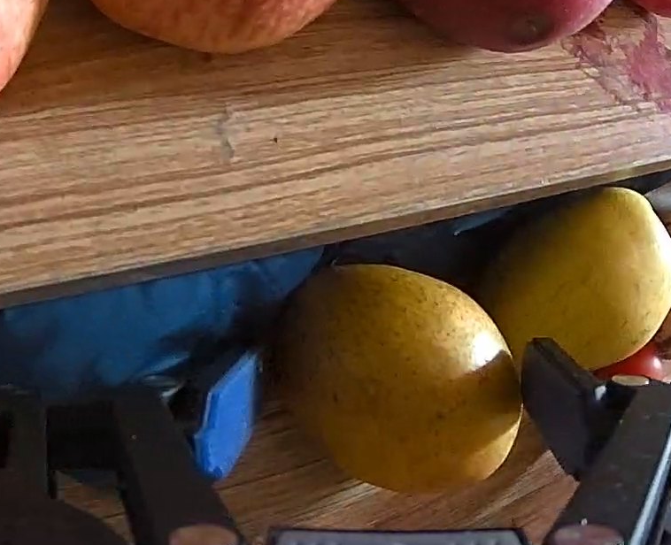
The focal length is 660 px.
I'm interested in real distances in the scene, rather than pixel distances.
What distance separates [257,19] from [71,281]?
0.058 m

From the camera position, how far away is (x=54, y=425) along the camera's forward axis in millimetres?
93

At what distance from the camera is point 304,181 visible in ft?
0.431

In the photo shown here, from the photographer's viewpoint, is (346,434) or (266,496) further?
(266,496)

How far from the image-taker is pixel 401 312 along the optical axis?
0.147 meters

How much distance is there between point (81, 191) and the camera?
11.6cm

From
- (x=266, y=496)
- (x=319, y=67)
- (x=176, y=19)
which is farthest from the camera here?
(x=266, y=496)

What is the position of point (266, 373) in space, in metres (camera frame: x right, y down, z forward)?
(-0.019, 0.028, 0.176)

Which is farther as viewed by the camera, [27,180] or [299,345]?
[299,345]

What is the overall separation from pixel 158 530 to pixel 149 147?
0.077 m

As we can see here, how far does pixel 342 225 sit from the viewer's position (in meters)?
0.132

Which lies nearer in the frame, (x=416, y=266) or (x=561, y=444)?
(x=561, y=444)

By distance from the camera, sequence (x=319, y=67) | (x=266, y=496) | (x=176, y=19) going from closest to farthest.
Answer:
(x=176, y=19), (x=319, y=67), (x=266, y=496)

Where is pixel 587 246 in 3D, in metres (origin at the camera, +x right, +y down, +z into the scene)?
(0.069, -0.006, 0.171)

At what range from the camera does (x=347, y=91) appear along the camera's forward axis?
0.140 m

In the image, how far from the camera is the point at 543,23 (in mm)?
132

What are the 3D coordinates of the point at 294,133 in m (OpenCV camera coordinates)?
(-0.009, -0.029, 0.133)

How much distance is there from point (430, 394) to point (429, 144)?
0.182 feet

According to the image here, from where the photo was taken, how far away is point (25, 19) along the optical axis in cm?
9.2

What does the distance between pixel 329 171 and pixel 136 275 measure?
0.044 meters

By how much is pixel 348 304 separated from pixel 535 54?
8.3 cm

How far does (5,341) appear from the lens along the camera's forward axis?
4.88 inches

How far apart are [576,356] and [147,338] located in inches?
4.61
